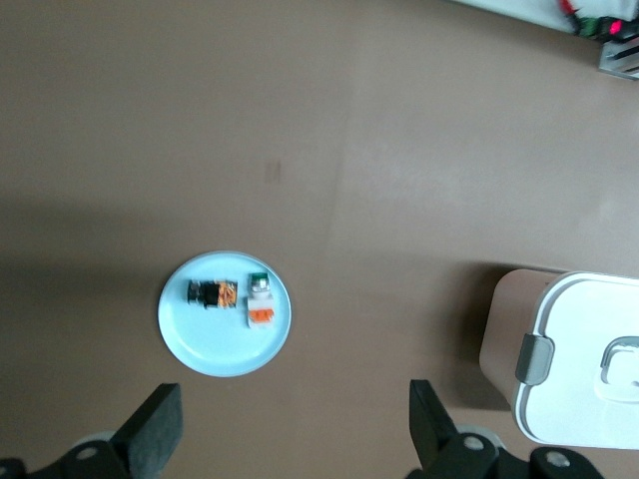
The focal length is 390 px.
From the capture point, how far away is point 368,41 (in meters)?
0.538

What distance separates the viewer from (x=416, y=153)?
57.5 centimetres

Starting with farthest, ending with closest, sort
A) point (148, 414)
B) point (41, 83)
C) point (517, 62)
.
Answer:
point (517, 62)
point (41, 83)
point (148, 414)

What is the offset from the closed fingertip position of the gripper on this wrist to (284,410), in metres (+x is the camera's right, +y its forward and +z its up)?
(-0.051, 0.440, -0.200)

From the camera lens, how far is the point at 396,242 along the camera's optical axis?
0.591 metres

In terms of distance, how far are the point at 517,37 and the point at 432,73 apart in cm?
14.4

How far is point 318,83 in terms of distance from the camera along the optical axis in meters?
0.536

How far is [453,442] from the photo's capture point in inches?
4.23

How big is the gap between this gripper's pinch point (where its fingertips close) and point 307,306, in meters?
0.422

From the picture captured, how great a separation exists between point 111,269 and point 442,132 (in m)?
0.514

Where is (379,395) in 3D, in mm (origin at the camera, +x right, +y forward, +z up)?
(93, 628, -247)

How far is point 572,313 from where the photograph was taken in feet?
1.580

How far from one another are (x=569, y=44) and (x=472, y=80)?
16.7 centimetres

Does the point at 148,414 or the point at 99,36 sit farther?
the point at 99,36

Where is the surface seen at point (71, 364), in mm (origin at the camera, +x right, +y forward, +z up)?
(-355, 541, -171)

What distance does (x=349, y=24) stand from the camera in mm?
531

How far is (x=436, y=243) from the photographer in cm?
60.3

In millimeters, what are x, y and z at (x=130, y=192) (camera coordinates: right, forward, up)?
(-260, 519, 70)

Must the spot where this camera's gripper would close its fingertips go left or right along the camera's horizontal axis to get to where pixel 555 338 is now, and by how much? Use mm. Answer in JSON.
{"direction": "right", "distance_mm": 304}

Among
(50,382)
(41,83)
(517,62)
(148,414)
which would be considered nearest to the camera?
(148,414)

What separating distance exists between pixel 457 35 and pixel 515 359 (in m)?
0.465

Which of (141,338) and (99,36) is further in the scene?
(141,338)

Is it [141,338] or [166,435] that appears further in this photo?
[141,338]

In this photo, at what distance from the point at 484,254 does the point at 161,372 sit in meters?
0.528

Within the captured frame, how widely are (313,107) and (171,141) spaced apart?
0.651ft

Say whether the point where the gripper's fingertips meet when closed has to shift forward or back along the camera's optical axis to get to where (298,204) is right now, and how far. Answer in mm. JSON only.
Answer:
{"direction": "forward", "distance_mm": 394}

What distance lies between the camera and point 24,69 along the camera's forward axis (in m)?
0.477
